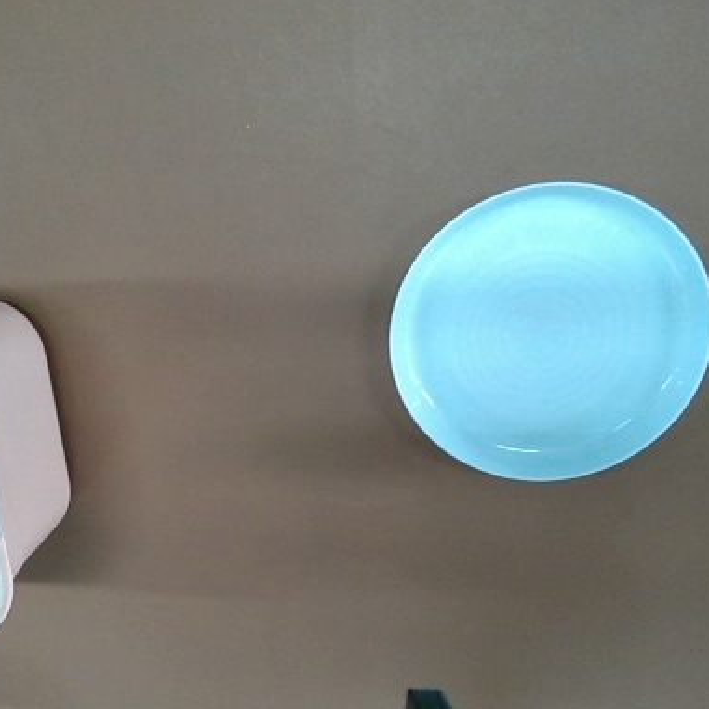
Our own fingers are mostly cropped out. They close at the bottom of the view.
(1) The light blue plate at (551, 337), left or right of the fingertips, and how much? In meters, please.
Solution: 0.202 m right.
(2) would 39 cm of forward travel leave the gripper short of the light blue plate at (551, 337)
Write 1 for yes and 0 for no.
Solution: 0
